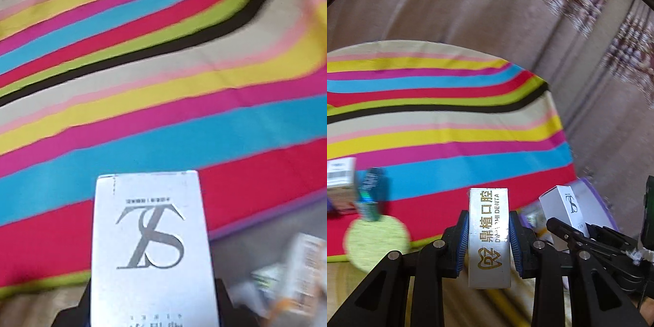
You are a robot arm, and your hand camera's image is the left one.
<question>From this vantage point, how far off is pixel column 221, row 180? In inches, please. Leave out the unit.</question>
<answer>9.0</answer>
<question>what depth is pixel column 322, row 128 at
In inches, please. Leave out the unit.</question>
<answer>10.0</answer>
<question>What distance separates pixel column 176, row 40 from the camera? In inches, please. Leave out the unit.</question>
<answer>17.0</answer>
